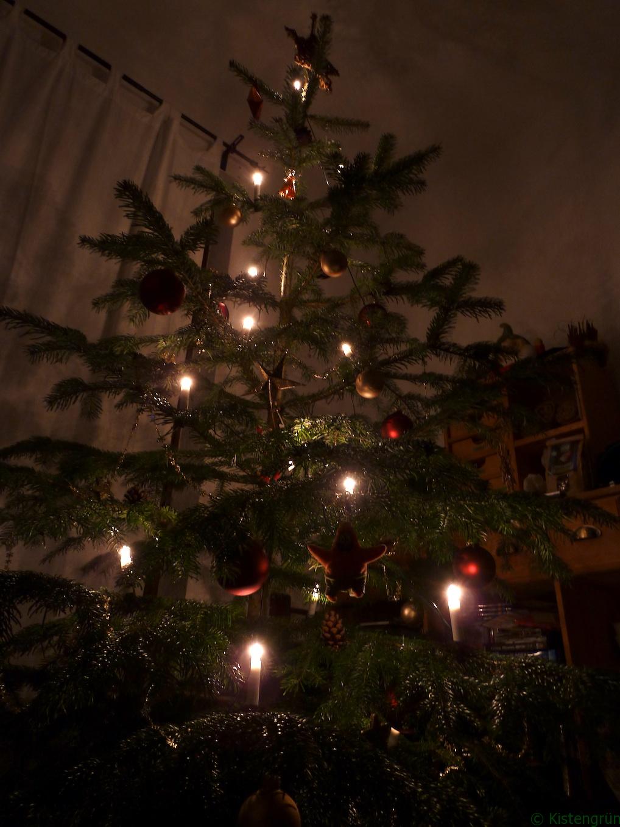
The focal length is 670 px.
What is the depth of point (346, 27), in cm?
261.2
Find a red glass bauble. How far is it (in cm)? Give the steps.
Pixel: (247, 571)
Endpoints: (233, 594), (261, 546)
Size in the image = √((261 - 233)² + (594 - 546)²) = 56 px
Physical size ≈ 7.1 cm
Depth = focal length · physical size / size in the image = 670 · 7.1 / 56 = 84.9 cm
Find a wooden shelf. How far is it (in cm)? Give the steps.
Pixel: (550, 433)
Endpoints: (514, 445), (583, 423)
Size in the image = √((583 - 514)² + (445 - 423)²) = 72 px
Physical size ≈ 22.2 cm
Depth = focal length · physical size / size in the image = 670 · 22.2 / 72 = 206.6 cm
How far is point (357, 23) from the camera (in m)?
2.61
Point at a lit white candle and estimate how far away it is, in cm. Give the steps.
Pixel: (254, 673)
Endpoints: (252, 706), (256, 643)
Size in the image = √((256 - 252)² + (706 - 643)²) = 63 px
Physical size ≈ 8.6 cm
Depth = focal length · physical size / size in the image = 670 · 8.6 / 63 = 91.5 cm
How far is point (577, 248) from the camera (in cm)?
240.5
